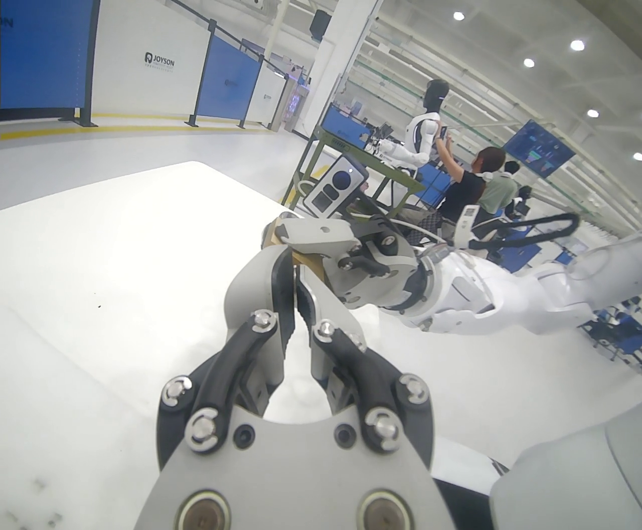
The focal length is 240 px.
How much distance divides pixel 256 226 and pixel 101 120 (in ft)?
8.064

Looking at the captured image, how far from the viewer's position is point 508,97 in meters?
3.721

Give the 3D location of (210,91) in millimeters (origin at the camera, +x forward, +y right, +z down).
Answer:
(2984, -1200, -2274)

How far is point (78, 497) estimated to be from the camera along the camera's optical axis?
0.471 ft

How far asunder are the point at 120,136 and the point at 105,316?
8.017 feet

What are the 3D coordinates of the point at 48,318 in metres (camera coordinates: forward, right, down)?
(0.221, -0.255, 0.051)

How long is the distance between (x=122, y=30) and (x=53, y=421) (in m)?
2.759

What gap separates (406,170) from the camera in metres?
2.203

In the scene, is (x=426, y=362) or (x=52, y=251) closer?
(x=52, y=251)

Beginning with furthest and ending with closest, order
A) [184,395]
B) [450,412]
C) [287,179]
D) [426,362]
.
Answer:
1. [287,179]
2. [426,362]
3. [450,412]
4. [184,395]

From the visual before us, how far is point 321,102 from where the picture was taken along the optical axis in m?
4.266

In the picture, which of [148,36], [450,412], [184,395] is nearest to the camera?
[184,395]

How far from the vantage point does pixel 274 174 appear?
3.064 m

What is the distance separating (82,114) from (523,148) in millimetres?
6511

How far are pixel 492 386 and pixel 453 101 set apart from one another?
5.289 meters

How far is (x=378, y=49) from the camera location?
420.3 centimetres

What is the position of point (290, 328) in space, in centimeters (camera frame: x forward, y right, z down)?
(12.1, -0.7, 3.1)

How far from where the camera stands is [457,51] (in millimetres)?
3655

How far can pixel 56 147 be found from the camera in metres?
1.434

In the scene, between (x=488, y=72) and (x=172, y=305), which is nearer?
(x=172, y=305)

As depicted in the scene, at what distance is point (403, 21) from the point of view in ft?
12.151

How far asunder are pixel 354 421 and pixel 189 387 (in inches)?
1.96
